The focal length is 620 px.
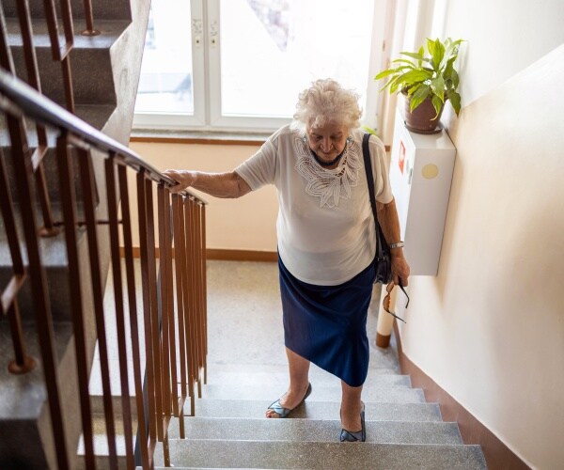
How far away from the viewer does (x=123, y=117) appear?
2.00 metres

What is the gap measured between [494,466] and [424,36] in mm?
2234

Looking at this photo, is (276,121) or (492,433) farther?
(276,121)

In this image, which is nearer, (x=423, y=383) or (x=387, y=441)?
(x=387, y=441)

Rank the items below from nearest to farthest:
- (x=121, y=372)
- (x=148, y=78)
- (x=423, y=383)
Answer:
(x=121, y=372) → (x=423, y=383) → (x=148, y=78)

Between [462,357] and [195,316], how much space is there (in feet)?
3.68

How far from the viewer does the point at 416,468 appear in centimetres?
227

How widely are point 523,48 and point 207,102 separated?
2713mm

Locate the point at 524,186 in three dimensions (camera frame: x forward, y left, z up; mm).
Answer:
(1990, -774, 154)

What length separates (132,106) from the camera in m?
2.13

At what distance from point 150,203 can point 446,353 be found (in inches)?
65.9

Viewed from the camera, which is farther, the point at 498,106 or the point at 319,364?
the point at 319,364

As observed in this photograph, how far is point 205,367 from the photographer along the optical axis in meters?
3.03

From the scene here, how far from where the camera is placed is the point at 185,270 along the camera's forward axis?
2.31 meters

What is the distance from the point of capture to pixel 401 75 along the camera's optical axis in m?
2.73

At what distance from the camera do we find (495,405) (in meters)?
2.20

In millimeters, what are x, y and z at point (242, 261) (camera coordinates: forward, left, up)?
(4773, 298, -205)

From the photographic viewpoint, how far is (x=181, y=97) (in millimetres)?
4391

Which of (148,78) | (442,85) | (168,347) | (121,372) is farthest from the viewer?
(148,78)

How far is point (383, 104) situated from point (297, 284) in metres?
2.26

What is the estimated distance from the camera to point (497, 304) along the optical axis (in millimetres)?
2213

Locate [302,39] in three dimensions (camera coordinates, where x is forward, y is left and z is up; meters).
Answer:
(4.20, -0.14, 1.32)

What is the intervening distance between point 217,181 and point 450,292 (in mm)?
1191
